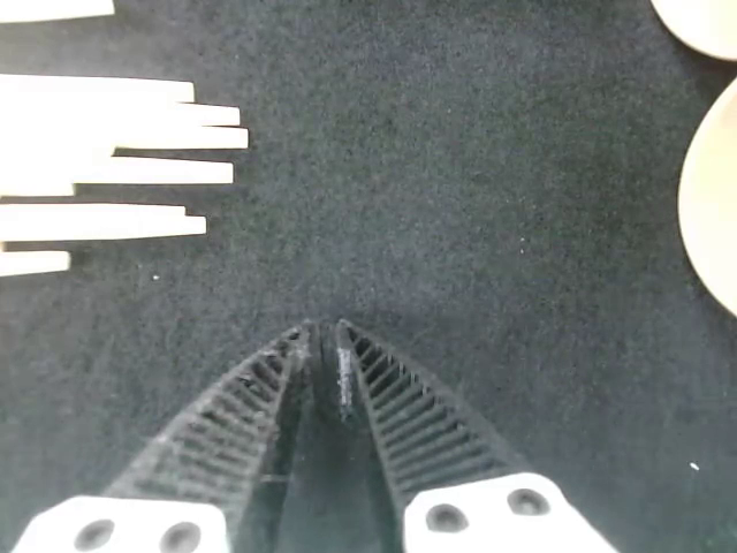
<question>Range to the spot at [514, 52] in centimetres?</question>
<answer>15.6 centimetres</answer>
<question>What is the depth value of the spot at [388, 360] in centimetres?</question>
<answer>11.6 centimetres</answer>
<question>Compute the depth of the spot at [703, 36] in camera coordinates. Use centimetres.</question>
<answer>16.4 centimetres</answer>
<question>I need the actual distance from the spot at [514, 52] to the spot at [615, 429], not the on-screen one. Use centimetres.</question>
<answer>11.2 centimetres</answer>
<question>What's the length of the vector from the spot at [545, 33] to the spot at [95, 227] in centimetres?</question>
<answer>14.0 centimetres</answer>
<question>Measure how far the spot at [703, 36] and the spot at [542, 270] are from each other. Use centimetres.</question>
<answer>9.1 centimetres</answer>
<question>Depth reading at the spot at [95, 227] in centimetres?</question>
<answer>13.5 centimetres</answer>
